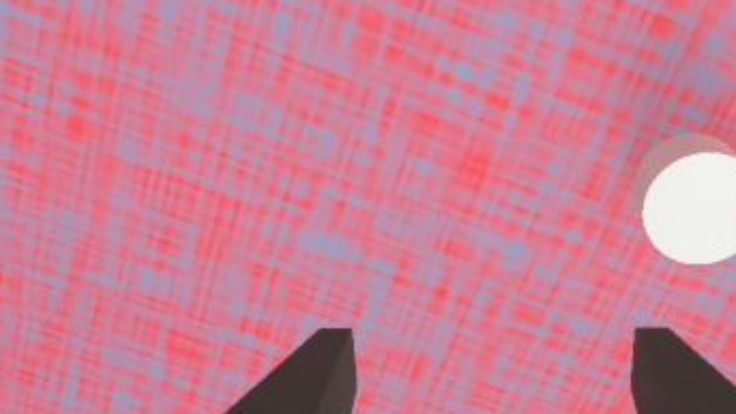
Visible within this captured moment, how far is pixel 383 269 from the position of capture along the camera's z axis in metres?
0.253

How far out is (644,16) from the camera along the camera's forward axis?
0.689 ft

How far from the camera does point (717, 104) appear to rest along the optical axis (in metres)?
0.214

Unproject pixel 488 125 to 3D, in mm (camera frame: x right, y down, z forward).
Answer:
(37, -25, 229)

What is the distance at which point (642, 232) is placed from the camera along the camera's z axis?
23.2cm

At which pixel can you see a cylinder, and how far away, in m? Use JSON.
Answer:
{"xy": [698, 198], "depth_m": 0.205}

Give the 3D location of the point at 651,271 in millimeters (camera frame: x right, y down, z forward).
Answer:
(91, 21, 236)

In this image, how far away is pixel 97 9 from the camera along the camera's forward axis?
23.9 cm

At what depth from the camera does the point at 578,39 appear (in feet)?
0.708

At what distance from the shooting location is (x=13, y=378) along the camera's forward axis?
0.294m

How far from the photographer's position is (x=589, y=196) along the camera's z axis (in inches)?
9.11
